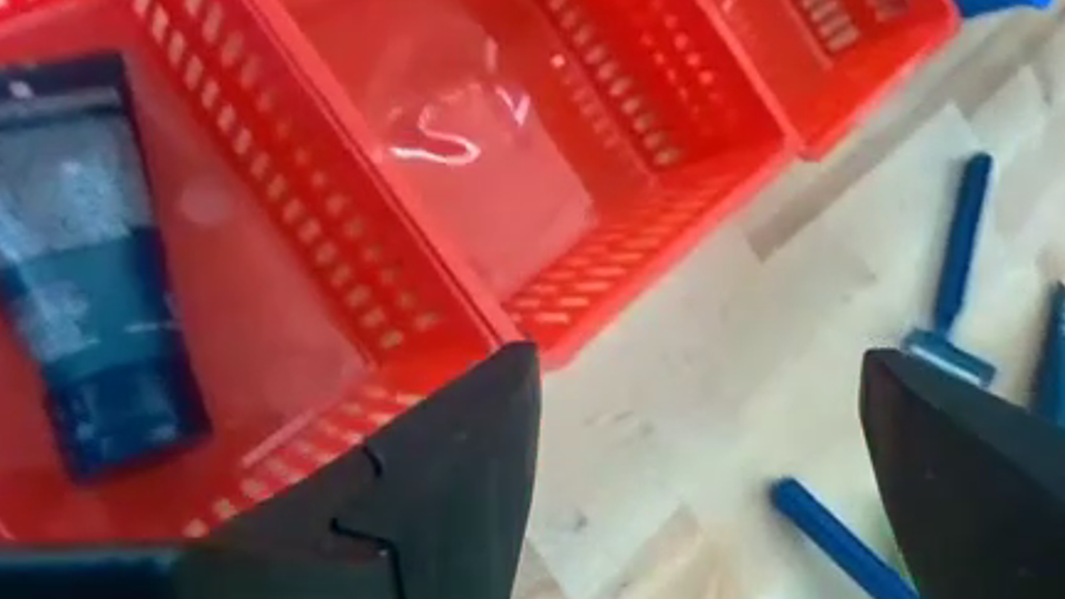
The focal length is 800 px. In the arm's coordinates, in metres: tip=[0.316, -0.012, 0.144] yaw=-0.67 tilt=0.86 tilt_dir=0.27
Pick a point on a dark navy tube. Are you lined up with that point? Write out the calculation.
Dark navy tube: pixel (18, 131)
Where the gripper would land if lowered straight down: (371, 439)
Offset right in the picture ≈ -0.096 m
Offset up in the picture ≈ 0.068 m
Picture right, in the arm's axes = (cos(yaw), sin(yaw)) = (cos(-0.67), sin(-0.67)) = (0.784, -0.621)
Picture up, in the arm's axes = (-sin(yaw), cos(yaw)) = (0.621, 0.784)
Move = offset right * picture right + offset up * picture up = -0.096 * (0.784, -0.621) + 0.068 * (0.621, 0.784) = (-0.033, 0.113) m
New position = tip + move = (0.316, -0.012) + (-0.033, 0.113) = (0.283, 0.101) m
Length of the move = sqrt((-0.033)^2 + 0.113^2) = 0.118 m
Lined up (within 0.02 m)? 0.118 >= 0.02, so no
